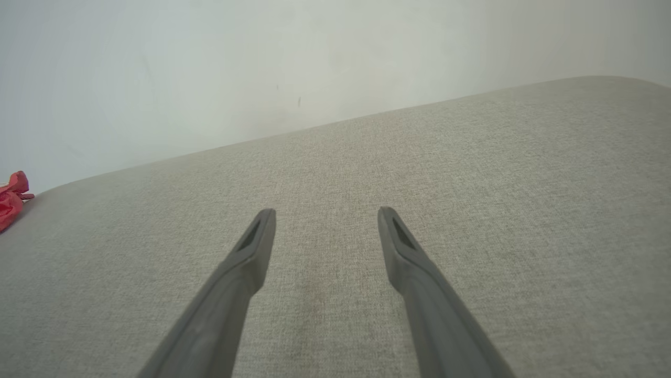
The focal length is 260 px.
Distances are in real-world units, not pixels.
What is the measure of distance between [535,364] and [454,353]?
0.236 feet

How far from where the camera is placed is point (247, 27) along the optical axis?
16.84 inches

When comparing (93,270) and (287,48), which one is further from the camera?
(287,48)

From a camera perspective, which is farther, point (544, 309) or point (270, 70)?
point (270, 70)

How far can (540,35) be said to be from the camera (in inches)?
15.99

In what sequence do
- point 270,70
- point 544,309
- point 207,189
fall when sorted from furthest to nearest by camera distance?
1. point 270,70
2. point 207,189
3. point 544,309

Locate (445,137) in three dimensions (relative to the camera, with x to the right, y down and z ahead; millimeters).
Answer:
(99, -67, 233)

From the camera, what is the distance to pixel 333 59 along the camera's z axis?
450 mm

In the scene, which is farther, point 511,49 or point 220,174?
point 511,49

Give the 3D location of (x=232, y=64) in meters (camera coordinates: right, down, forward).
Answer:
(-0.195, -0.270, 0.463)

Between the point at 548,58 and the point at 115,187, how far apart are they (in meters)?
0.693

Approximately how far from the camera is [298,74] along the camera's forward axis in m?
0.468

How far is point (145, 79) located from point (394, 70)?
48.2 centimetres

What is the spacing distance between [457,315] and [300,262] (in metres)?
0.108

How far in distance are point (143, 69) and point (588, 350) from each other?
2.262 ft

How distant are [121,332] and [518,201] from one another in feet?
0.831

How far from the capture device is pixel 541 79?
0.443m

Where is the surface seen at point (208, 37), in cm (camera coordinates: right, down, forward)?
(-22.8, -30.6, 43.8)

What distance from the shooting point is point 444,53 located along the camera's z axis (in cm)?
43.3

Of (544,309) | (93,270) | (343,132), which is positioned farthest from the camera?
(343,132)

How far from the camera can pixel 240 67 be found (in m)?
0.466

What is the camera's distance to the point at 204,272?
6.54 inches

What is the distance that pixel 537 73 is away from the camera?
0.438 metres
